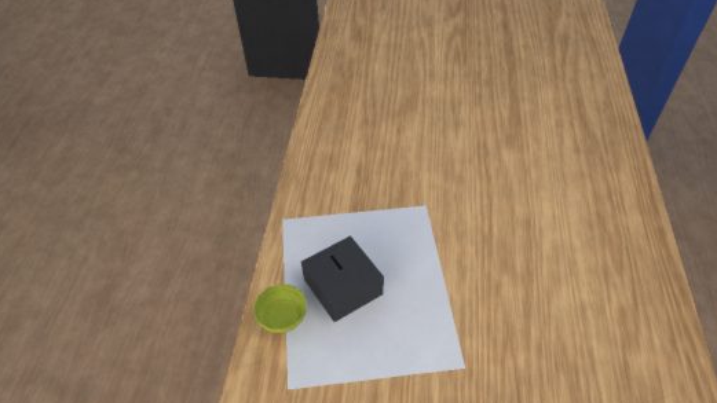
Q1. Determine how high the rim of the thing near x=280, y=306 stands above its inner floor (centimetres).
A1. 3.4

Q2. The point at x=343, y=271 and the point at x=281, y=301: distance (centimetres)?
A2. 12.0

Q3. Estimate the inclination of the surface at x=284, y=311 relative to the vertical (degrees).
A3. 89

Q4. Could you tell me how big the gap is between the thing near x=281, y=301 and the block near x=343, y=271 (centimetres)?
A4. 2.4

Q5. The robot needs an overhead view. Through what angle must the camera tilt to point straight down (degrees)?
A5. 41

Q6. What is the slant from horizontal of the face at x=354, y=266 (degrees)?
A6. 0

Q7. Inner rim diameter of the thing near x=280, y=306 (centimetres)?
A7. 8.3

